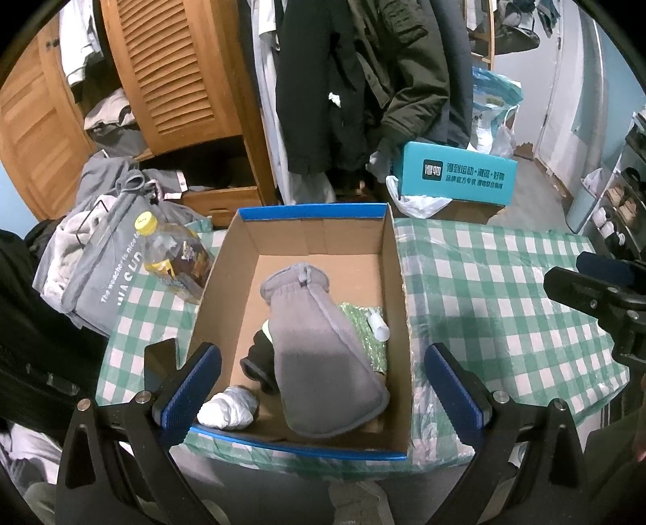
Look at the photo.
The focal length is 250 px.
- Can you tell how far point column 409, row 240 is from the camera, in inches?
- 16.0 inches
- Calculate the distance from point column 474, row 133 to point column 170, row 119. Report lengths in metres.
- 0.888 metres
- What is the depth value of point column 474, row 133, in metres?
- 0.480 metres
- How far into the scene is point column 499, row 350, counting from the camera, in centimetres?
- 29.7 centimetres
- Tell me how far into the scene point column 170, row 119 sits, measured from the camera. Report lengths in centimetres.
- 56.5 centimetres
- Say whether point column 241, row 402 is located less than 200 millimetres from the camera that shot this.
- no
